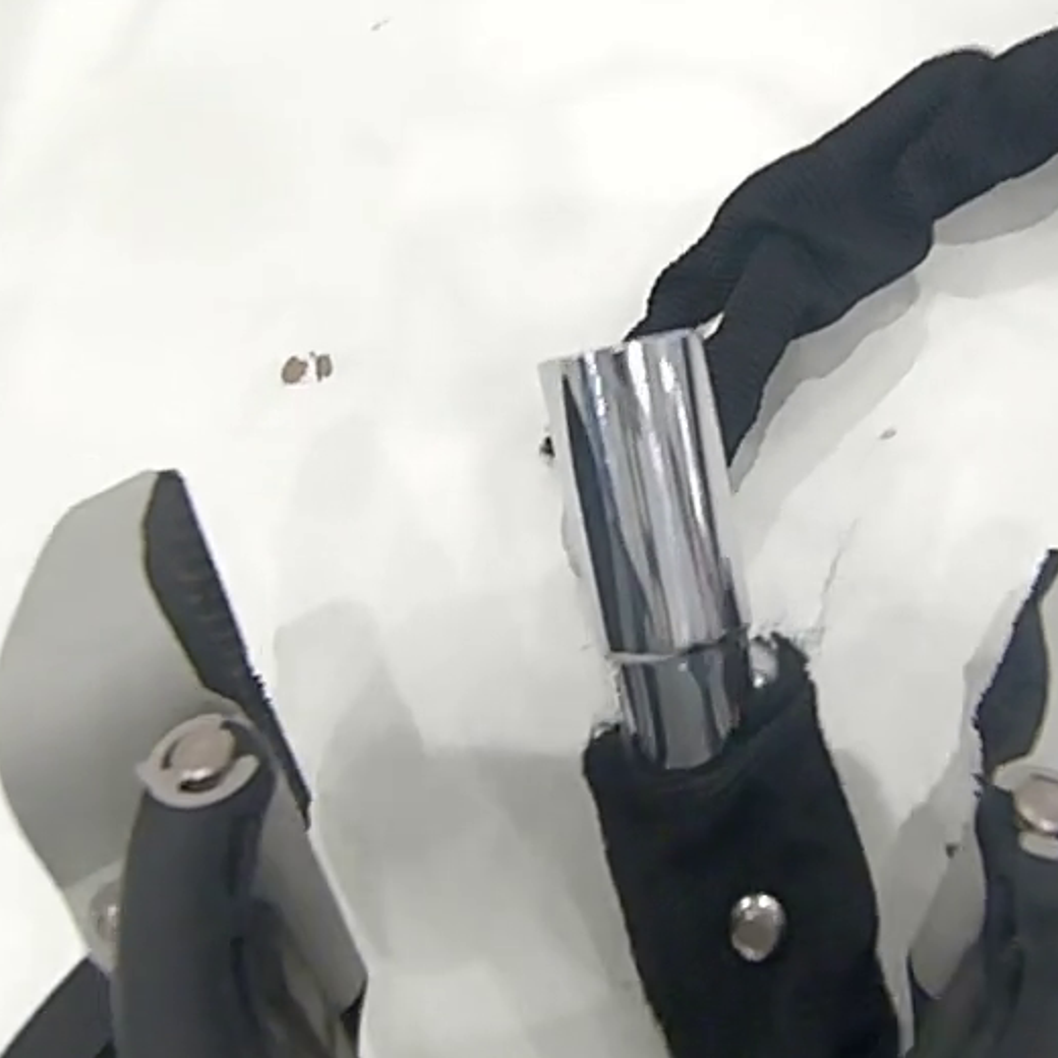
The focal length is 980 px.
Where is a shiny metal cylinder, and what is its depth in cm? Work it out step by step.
Position in the image: (635, 432)
Edges: (622, 344), (692, 765)
Size in the image = sqrt((692 - 622)^2 + (765 - 344)^2) = 427 px
True size ≈ 4.7 cm
Depth = focal length * true size / size in the image = 980 * 4.7 / 427 = 10.8 cm
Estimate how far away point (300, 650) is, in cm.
14.9
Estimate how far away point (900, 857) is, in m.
0.125
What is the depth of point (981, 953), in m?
0.082
